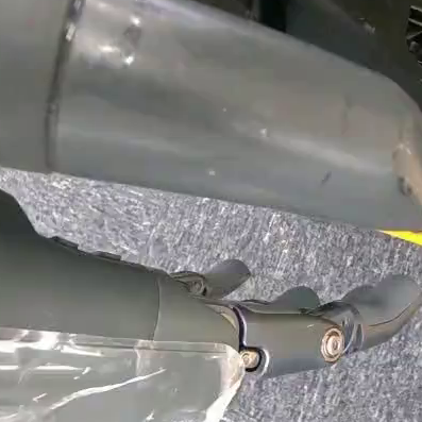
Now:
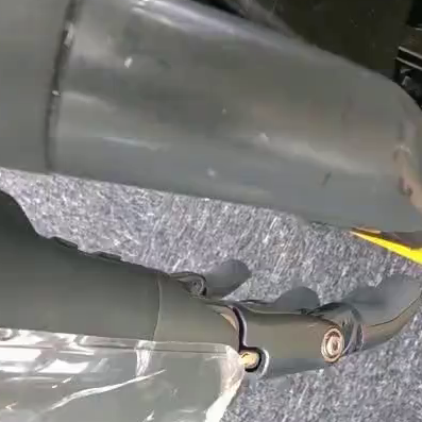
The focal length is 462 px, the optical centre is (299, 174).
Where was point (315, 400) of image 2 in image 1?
[330, 393]
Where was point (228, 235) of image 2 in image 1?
[227, 236]
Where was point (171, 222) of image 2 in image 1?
[169, 228]
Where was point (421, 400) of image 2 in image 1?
out of view
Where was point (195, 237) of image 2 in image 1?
[194, 241]
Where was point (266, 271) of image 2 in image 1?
[269, 269]
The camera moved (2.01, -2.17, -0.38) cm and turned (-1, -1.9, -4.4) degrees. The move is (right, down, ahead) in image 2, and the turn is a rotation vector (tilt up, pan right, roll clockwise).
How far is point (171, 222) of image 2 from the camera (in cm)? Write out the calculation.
In image 1: (169, 228)
Lens distortion: small
With the camera's turn undone = (169, 228) rotated by (1, 1.9, 4.4) degrees = (182, 210)
Parallax in y = 210 − 222 = -12 px
Pixels from centre = 210 − 174 = 36 px
Depth = (focal length × move down − pixels from centre × move ahead) ÷ parallax = (462 × (-2.17) − 36 × (-0.38)) ÷ (-12) = (-1002.54 − (-13.68)) ÷ (-12) = -988.86 ÷ (-12) = 82.4 cm
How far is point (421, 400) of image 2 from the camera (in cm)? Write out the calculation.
In image 1: out of view, so can't triangulate
Estimated depth ≈ 60.2 cm
